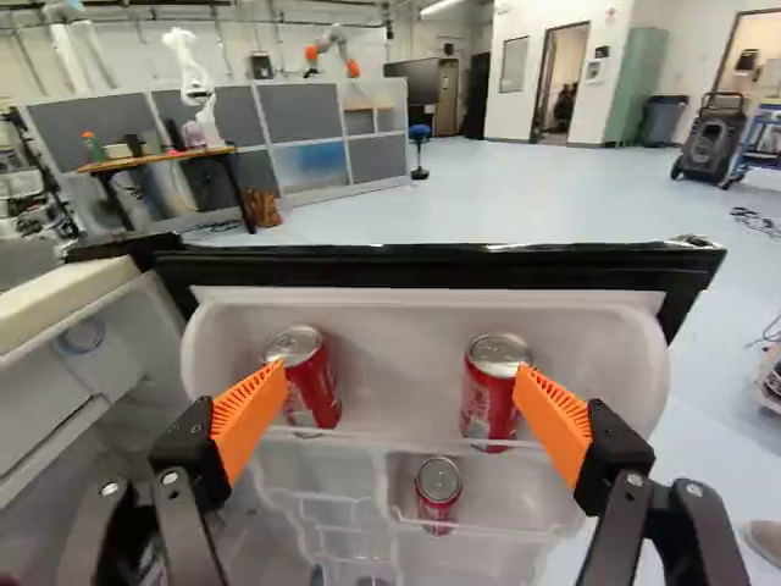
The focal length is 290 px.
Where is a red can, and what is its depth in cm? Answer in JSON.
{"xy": [313, 405], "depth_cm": 26.5}
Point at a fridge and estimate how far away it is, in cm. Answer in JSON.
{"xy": [150, 324], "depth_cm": 29.6}
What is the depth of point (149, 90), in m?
2.091
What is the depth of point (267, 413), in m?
0.156
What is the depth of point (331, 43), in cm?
294.5
